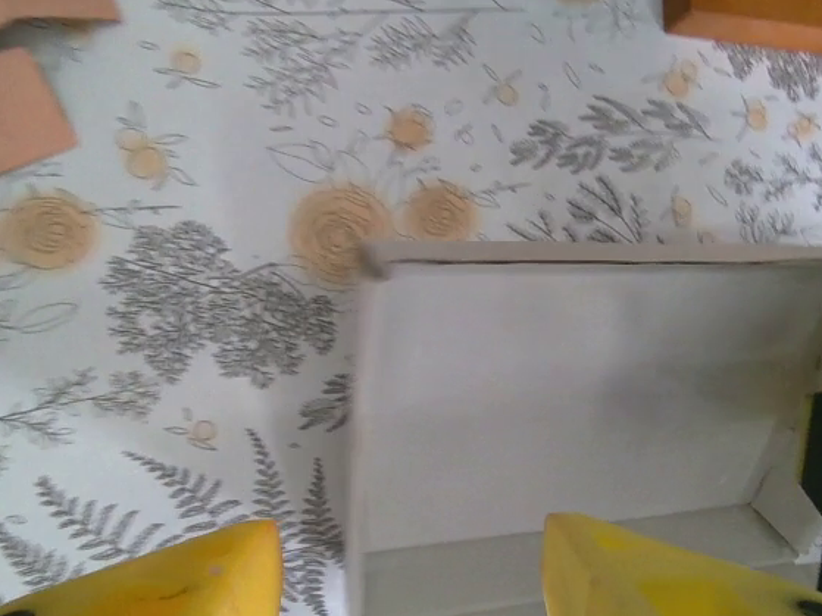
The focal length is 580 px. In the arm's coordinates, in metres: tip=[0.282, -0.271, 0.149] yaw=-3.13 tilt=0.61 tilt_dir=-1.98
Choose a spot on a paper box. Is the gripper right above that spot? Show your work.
Paper box: at (613, 382)
Going straight down, the gripper lands at: (317, 459)
Offset right in the image ≈ 0.103 m
Offset up in the image ≈ 0.027 m
Image right, in the arm's axes = (cos(yaw), sin(yaw)) = (cos(-3.13), sin(-3.13)) = (-1.000, -0.012)
Image up, in the arm's axes = (-sin(yaw), cos(yaw)) = (0.012, -1.000)
Move = offset right * image right + offset up * image up = 0.103 * (-1.000, -0.012) + 0.027 * (0.012, -1.000) = (-0.103, -0.028) m
New position = tip + move = (0.282, -0.271) + (-0.103, -0.028) = (0.179, -0.299) m
Length of the move = sqrt((-0.103)^2 + (-0.028)^2) = 0.107 m
Lined up (within 0.02 m)? 0.107 >= 0.02, so no
